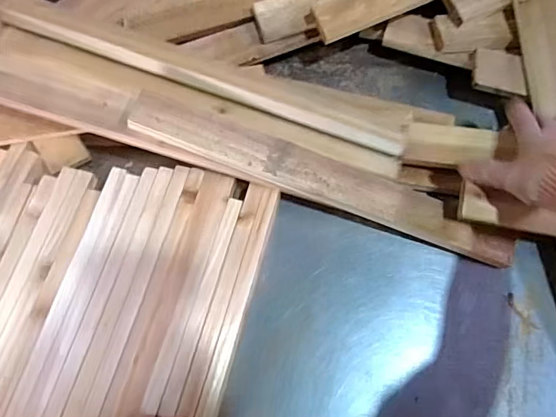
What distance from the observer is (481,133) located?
565 mm

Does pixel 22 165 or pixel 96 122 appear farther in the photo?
pixel 22 165

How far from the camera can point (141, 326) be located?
0.513 metres

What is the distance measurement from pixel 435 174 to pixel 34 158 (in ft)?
1.658

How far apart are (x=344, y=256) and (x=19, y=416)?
393mm

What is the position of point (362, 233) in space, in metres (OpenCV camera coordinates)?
(0.113, 0.034, 0.610)

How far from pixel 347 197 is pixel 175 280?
0.220 metres

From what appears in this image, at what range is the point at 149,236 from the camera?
1.792 ft

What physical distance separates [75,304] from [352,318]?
0.316 m

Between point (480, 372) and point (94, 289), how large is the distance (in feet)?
1.508

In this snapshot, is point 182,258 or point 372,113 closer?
point 182,258

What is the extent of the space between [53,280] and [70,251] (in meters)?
0.036

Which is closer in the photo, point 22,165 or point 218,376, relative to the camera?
point 218,376

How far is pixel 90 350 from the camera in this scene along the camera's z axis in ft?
1.660

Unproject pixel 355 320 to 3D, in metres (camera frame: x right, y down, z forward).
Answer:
(0.095, 0.137, 0.559)

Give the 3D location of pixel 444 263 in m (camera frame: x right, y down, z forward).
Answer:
(0.216, 0.071, 0.587)

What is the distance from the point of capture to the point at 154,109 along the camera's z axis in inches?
20.50

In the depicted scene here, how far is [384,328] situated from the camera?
0.558m

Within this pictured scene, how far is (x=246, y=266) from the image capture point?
0.539 meters

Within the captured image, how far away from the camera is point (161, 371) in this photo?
0.498 meters

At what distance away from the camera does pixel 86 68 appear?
558mm
